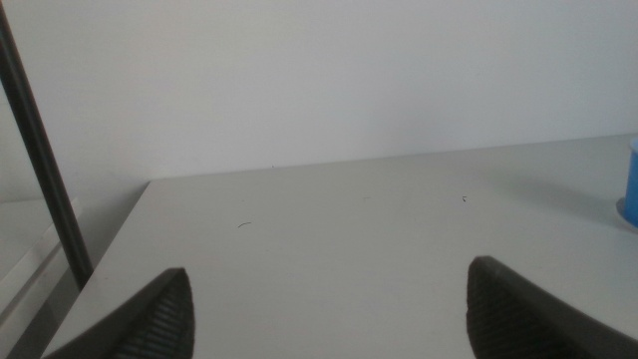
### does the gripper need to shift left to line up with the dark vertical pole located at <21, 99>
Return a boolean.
True

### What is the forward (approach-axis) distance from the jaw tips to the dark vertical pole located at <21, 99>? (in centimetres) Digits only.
27.7

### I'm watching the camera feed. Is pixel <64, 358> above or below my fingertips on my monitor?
Below

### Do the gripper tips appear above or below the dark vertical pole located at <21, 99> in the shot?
Below

